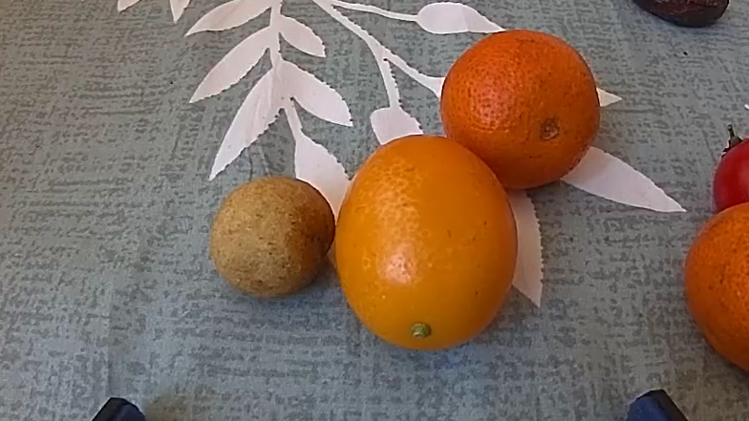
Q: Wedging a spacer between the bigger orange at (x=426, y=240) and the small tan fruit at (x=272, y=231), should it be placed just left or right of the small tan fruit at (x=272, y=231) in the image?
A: right
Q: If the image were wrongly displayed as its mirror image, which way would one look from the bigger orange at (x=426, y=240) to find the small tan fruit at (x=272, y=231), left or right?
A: right
